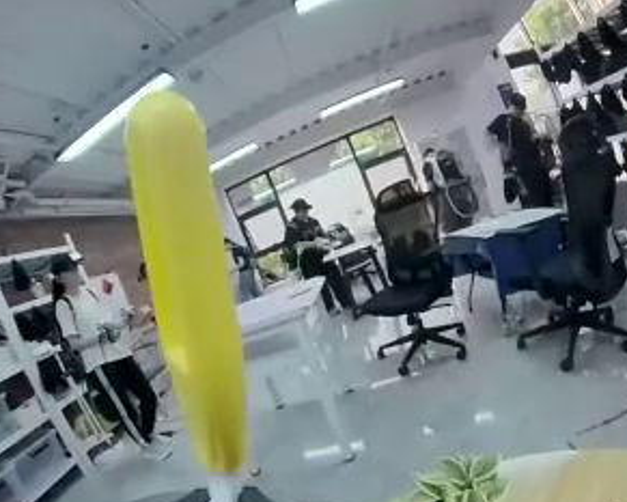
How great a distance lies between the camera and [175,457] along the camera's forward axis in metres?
1.733

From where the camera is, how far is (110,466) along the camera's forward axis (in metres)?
1.726

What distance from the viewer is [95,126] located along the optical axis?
2.132 m

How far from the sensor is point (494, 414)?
4.511 ft

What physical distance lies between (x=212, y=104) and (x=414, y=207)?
8.264 feet

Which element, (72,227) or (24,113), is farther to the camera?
(72,227)

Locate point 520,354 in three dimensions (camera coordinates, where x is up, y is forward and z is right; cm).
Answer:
(-54.3, 179.2, 124.5)

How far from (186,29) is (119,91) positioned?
2.432 feet

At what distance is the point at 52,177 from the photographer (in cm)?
292.3

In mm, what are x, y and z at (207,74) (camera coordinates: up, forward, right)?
(1709, 2924, -911)

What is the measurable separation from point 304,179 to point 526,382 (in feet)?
14.679

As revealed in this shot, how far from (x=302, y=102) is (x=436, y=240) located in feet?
8.685

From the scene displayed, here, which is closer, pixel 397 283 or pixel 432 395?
pixel 432 395

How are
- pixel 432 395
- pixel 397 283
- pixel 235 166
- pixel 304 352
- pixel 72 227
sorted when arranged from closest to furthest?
pixel 304 352 → pixel 432 395 → pixel 397 283 → pixel 72 227 → pixel 235 166

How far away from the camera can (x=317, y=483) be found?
1.253 m

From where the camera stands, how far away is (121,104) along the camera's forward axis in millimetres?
2103

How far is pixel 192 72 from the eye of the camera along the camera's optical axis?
2.753m

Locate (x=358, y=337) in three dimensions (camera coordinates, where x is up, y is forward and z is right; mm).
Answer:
(-759, 2910, 423)

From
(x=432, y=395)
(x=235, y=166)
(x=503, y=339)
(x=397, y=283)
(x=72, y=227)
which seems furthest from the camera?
(x=235, y=166)

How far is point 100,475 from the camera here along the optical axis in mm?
1630

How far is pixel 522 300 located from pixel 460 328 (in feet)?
1.851

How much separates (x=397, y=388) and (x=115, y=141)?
3.499 meters

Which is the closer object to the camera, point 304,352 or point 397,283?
point 304,352
